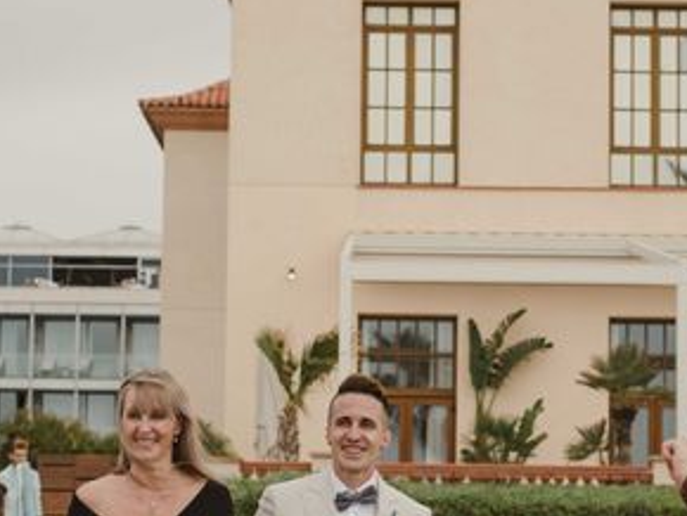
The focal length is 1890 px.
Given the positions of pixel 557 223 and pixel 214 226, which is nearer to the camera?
pixel 557 223

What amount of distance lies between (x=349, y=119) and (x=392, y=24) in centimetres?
173

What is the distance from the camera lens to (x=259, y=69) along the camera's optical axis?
2992 cm

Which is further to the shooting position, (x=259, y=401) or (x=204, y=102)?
(x=204, y=102)

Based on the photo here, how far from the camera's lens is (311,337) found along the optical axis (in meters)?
29.3

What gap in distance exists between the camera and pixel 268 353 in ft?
88.0

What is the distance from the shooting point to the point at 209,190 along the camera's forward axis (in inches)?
1377

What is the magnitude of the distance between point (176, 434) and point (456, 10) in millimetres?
24353

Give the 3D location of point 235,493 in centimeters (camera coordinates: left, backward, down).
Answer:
(137, -2398, 300)

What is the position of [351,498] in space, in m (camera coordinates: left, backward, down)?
(-0.03, -6.78, 0.86)

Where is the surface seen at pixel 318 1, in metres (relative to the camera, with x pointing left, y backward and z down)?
(0.39, -29.96, -4.07)

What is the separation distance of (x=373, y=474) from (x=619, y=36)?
24.1m

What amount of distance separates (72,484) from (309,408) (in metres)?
4.89

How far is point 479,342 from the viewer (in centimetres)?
2864

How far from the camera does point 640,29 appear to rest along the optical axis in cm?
3029

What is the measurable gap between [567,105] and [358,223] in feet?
12.5

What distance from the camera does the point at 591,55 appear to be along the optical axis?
29929 millimetres

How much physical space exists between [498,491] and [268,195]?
7364 millimetres

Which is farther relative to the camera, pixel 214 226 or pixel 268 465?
pixel 214 226

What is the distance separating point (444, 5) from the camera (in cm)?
3029

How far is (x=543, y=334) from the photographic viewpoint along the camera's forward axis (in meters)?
29.2
